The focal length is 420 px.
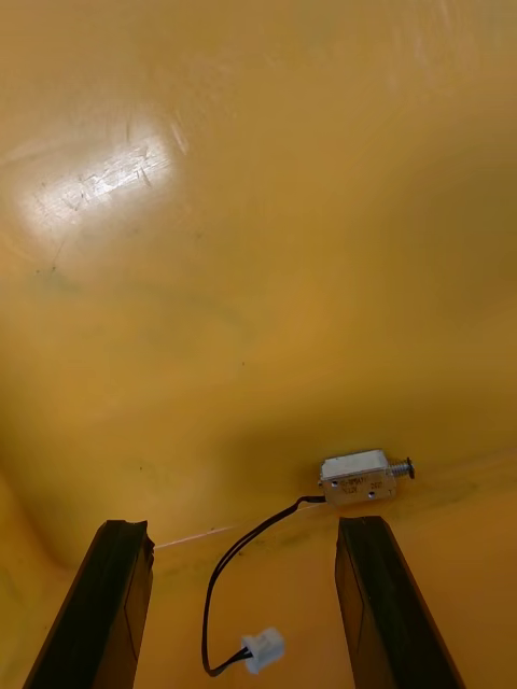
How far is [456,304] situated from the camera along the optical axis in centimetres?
11.9

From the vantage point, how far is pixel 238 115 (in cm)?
11.1

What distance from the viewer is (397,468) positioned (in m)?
0.130

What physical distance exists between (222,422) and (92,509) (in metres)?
0.060

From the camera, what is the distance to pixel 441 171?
0.110 meters

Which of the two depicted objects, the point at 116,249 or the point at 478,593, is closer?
the point at 478,593

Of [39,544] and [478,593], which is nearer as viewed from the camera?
[478,593]

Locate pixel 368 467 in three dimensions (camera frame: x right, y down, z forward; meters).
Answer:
(0.037, 0.041, 0.129)

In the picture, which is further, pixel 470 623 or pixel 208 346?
pixel 208 346

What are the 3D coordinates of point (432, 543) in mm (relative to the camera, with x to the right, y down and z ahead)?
(51, 58, 116)

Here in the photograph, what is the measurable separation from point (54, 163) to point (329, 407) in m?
0.107

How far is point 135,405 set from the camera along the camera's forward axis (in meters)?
0.137

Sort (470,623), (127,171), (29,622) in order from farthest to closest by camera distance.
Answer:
(29,622), (127,171), (470,623)

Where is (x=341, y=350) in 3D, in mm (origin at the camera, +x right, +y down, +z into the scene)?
(28, 5, 126)

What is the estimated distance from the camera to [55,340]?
133mm

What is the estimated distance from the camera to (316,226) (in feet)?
0.384

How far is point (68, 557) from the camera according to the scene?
15.7cm

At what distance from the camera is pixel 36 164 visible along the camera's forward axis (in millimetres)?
119

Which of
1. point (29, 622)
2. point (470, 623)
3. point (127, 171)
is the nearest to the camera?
point (470, 623)

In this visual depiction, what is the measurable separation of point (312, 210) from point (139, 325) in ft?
0.201

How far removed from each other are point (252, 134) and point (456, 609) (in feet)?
0.421

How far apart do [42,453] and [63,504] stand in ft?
0.069

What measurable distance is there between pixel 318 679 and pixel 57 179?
0.145m
